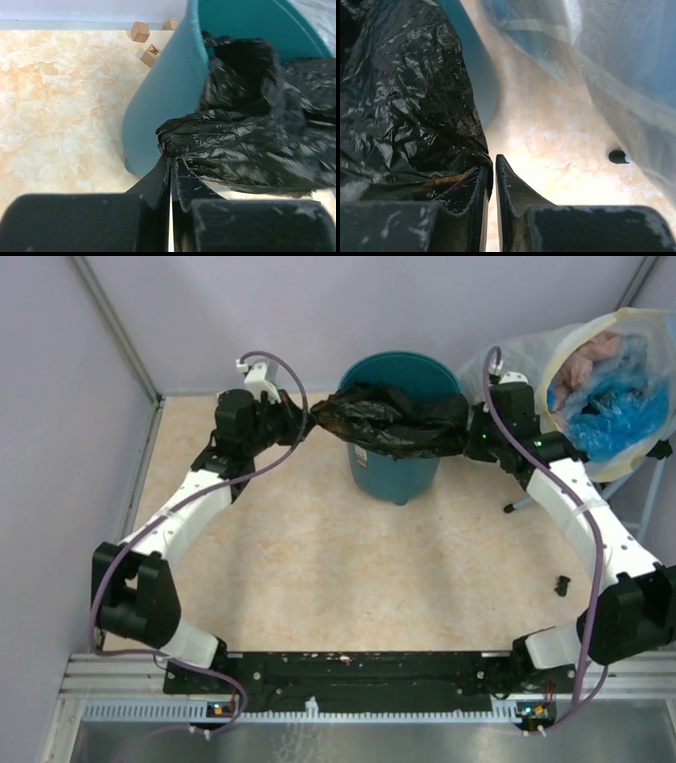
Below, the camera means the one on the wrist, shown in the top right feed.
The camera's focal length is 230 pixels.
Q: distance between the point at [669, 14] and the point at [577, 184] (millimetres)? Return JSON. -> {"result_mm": 311}
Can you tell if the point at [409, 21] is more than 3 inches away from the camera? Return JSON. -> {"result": true}
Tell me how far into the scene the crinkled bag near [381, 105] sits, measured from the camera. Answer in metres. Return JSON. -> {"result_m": 0.126}
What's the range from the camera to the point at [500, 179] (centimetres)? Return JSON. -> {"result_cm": 10.1}
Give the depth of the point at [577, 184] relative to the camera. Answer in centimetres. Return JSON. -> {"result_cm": 34.9}
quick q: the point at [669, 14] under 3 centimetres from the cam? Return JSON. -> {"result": false}
